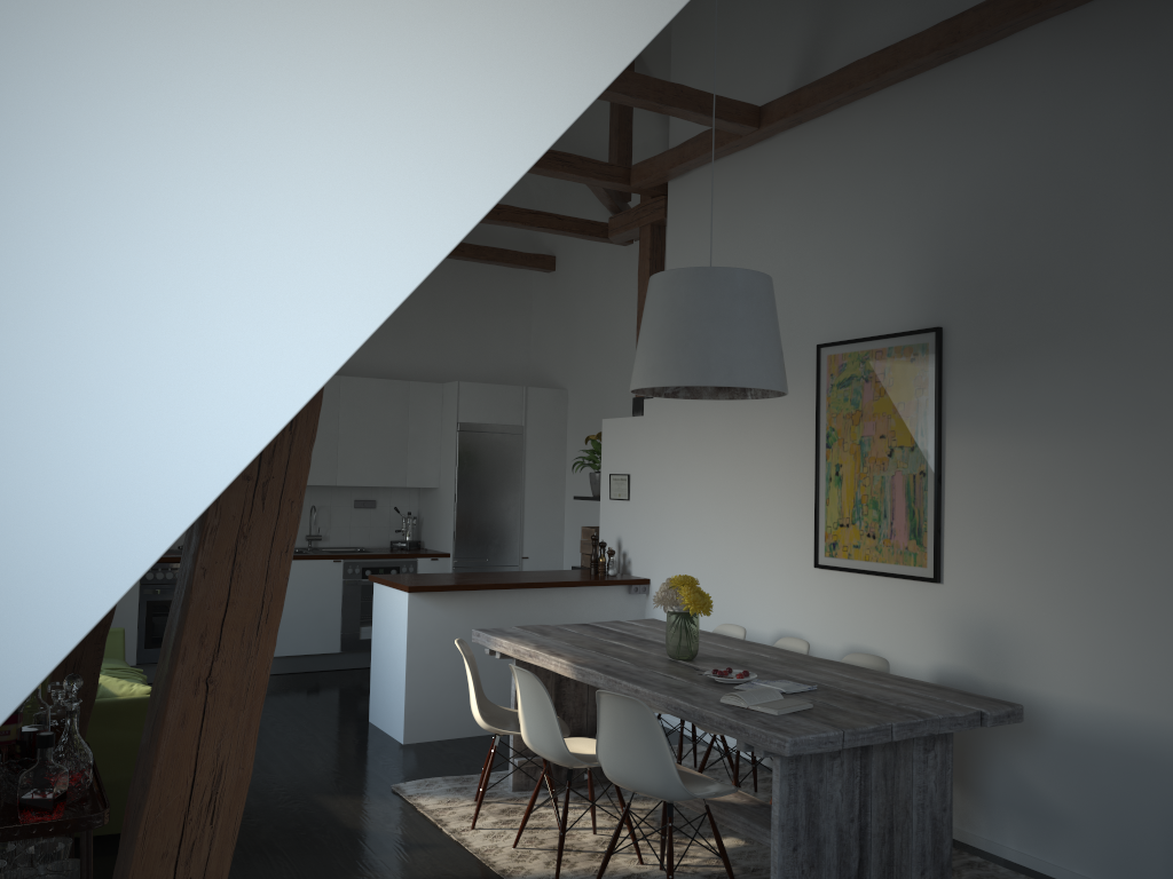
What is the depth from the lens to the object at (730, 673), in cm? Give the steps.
Opposite edges: (710, 672), (750, 674)
Actual size across the line of sight ≈ 15.9 cm
Size in the image = √((750 − 710)² + (674 − 672)²) = 40 px
Focal length ≈ 1020 px
Distance from the camera = focal length × actual size ÷ size in the image = 1020 × 15.9 ÷ 40 = 405.4 cm
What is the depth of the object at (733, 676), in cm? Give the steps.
Opposite edges: (703, 674), (757, 674)
Actual size across the line of sight ≈ 21.3 cm
Size in the image = 757 − 703 = 54 px
Distance from the camera = focal length × actual size ÷ size in the image = 1020 × 21.3 ÷ 54 = 402.3 cm
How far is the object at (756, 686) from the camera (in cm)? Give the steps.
Opposite edges: (734, 686), (784, 689)
Actual size across the line of sight ≈ 18.9 cm
Size in the image = √((784 − 734)² + (689 − 686)²) = 50 px
Distance from the camera = focal length × actual size ÷ size in the image = 1020 × 18.9 ÷ 50 = 385.6 cm
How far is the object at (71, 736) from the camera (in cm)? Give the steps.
Opposite edges: (66, 676), (79, 771)
Actual size across the line of sight ≈ 25.6 cm
Size in the image = √((79 − 66)² + (771 − 676)²) = 96 px
Distance from the camera = focal length × actual size ÷ size in the image = 1020 × 25.6 ÷ 96 = 272.0 cm
